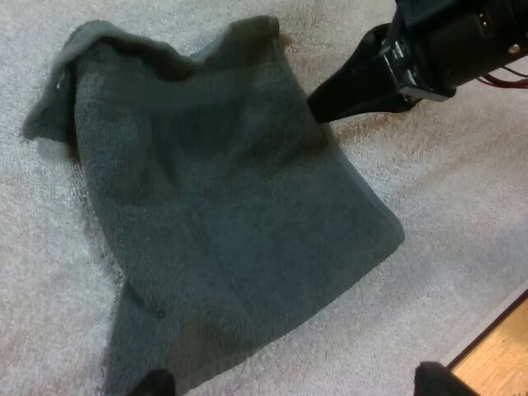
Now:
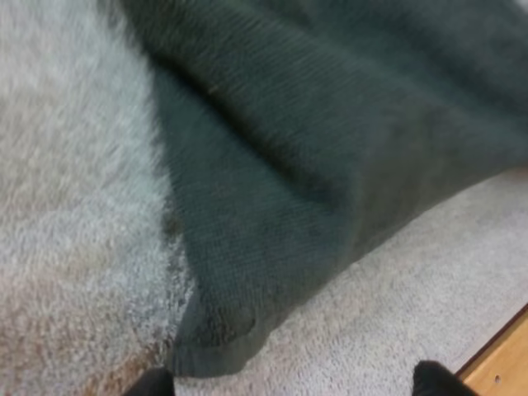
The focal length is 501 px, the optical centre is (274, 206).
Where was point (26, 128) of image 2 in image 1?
[82, 279]
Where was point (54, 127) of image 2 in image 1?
[96, 276]
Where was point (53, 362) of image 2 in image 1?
out of view
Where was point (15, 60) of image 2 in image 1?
[75, 243]
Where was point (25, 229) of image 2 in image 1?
[82, 337]
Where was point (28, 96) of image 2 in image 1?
[82, 262]
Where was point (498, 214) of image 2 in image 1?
[410, 297]
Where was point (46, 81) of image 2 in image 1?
[92, 251]
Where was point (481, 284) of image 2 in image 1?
[402, 349]
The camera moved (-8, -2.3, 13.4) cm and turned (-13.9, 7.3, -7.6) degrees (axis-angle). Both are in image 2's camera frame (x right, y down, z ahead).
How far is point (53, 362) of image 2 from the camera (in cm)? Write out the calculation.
In image 1: out of view, so can't triangulate
Estimated depth ≈ 18.9 cm
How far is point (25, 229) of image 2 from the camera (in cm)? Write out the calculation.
In image 1: (82, 337)
Lens distortion: small
Corrected for the turn = (82, 337) rotated by (13.9, -7.3, 7.6) degrees = (3, 185)
Parallax in y = 185 - 229 = -44 px
Pixels from centre = 185 - 206 = -21 px
Depth = (focal length * move down - pixels from centre * move ahead) / parallax = (501 * (-2.3) - (-21) * 13.4) / (-44) = (-1152.3 - (-281.4)) / (-44) = -870.9 / (-44) = 19.8 cm
